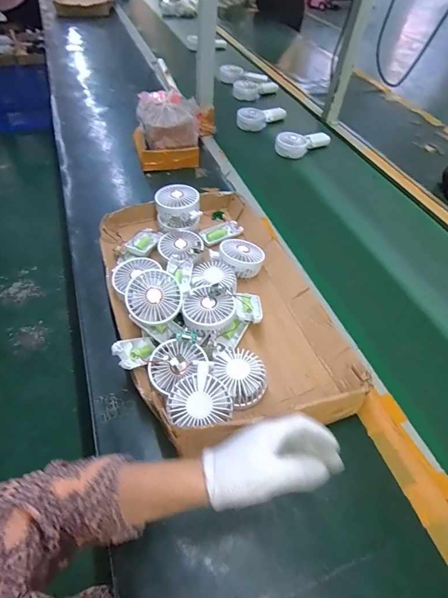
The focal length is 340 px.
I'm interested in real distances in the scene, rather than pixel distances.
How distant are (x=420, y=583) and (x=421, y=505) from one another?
0.276 feet

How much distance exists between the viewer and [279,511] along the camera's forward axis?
16.79 inches

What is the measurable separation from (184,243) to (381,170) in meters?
0.642

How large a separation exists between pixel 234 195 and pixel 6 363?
42.72 inches

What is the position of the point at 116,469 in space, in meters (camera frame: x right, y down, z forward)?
(-0.109, 0.174, 0.340)

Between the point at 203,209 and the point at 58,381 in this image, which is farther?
the point at 58,381

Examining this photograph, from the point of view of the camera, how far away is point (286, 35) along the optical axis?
205.3cm

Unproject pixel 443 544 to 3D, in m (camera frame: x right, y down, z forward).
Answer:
(0.266, 0.299, 0.418)

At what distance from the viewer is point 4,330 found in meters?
1.358

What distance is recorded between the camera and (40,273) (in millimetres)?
1557

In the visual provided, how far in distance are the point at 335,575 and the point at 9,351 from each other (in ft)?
4.357

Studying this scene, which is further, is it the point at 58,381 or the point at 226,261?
the point at 58,381

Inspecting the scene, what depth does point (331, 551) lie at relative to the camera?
40.5 cm

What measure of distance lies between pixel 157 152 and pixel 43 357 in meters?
0.888

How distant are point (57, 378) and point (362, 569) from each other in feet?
3.687

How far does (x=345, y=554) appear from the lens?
0.403 m

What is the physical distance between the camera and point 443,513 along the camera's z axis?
0.435 meters

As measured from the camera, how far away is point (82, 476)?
13.25 inches

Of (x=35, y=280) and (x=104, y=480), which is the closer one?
(x=104, y=480)

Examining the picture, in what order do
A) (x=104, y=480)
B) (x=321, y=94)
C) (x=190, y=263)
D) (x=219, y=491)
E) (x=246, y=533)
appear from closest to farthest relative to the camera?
(x=219, y=491) < (x=104, y=480) < (x=246, y=533) < (x=190, y=263) < (x=321, y=94)

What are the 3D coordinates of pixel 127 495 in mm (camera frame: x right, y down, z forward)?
(-94, 191, 323)

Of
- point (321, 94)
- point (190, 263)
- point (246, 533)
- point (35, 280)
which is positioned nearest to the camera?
point (246, 533)

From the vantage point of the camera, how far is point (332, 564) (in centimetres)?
39.7
